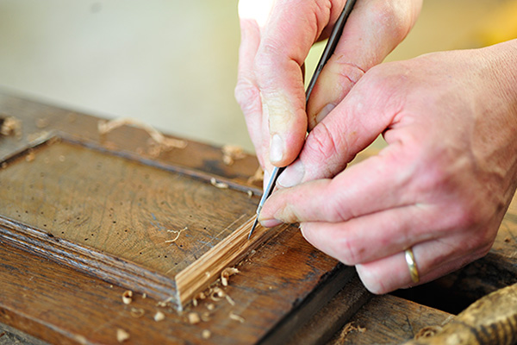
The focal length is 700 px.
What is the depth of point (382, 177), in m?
0.34
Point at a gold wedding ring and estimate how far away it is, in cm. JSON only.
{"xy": [412, 265], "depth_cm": 35.6}
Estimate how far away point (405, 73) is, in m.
0.36
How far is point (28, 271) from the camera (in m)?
0.39
